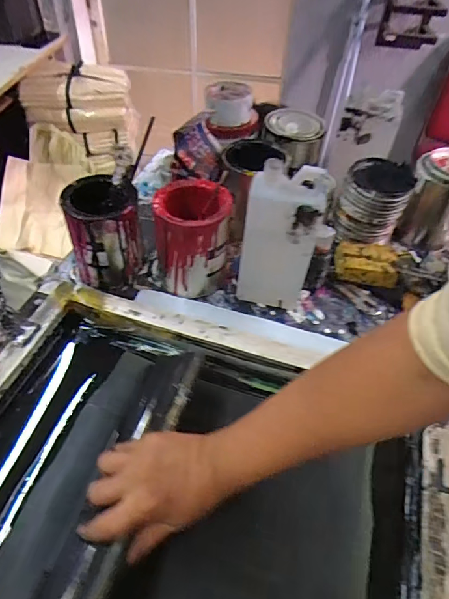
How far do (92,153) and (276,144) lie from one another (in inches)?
52.62

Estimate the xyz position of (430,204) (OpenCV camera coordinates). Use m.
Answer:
(0.358, -0.165, 0.726)

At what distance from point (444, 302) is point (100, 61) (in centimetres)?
214.9

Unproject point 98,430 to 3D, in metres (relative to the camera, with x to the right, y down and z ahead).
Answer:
(-0.153, 0.159, 0.508)

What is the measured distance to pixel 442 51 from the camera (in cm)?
176.2

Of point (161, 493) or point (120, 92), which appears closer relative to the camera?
point (161, 493)

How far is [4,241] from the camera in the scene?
1.54 meters

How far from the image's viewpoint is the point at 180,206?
2.130 ft

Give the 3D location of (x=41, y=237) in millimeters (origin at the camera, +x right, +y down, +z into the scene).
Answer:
(-692, -232, 1575)

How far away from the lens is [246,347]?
55.4 cm

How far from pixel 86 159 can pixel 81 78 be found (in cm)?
31.7

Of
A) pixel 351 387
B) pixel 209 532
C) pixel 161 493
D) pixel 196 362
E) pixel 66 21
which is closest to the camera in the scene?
pixel 351 387

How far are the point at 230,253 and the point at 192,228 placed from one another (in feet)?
0.64

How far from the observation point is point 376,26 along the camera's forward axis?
1640 mm

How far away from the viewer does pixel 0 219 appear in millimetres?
1588

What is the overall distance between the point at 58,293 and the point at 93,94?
4.503 feet

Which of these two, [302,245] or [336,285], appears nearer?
[302,245]

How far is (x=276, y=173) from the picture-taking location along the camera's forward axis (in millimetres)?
504

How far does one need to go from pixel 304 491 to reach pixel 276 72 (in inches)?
79.45

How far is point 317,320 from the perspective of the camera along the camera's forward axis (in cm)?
63.6

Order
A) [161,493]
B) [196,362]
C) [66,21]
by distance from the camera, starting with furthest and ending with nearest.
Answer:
[66,21], [196,362], [161,493]

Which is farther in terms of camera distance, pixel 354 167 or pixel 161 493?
pixel 354 167

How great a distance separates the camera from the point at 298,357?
548 mm
